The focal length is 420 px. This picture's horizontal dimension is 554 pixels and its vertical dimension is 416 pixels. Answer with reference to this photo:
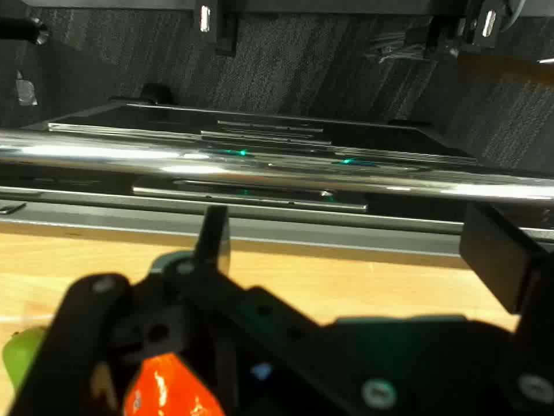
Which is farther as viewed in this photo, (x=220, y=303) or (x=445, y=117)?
(x=445, y=117)

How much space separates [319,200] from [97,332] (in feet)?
0.77

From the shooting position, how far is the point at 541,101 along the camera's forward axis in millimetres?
1086

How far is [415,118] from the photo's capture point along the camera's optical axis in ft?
3.66

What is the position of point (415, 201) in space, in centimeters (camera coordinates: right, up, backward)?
(10.4, 0.5, -31.5)

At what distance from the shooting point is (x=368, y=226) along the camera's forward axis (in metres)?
0.30

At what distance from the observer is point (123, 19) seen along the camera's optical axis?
1.08 meters

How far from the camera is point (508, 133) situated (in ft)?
3.66

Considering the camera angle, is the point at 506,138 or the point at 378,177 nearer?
the point at 378,177

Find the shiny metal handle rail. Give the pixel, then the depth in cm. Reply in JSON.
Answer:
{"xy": [283, 167], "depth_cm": 31.0}

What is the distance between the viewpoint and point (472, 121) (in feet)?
3.64

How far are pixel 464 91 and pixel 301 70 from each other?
0.42 m

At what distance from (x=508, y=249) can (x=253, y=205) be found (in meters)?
0.19

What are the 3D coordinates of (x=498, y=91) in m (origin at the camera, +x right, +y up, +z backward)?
(0.569, 0.301, -1.083)

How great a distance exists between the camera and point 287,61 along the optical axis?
1090 mm

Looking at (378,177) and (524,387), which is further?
(378,177)

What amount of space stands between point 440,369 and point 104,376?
0.212ft

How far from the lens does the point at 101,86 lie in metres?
1.14
